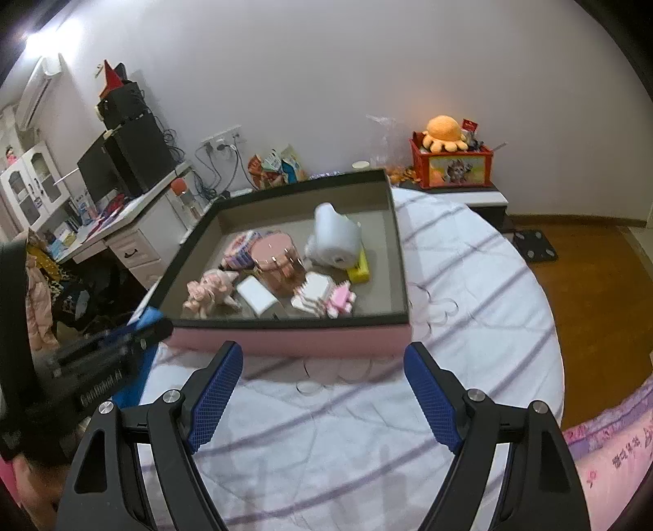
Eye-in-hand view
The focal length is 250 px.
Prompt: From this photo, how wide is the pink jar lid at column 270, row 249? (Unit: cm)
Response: 4.3 cm

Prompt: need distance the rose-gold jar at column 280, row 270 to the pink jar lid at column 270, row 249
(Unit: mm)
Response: 23 mm

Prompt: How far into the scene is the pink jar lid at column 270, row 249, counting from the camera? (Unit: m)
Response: 0.246 m

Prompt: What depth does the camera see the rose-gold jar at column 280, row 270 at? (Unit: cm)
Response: 24.2 cm

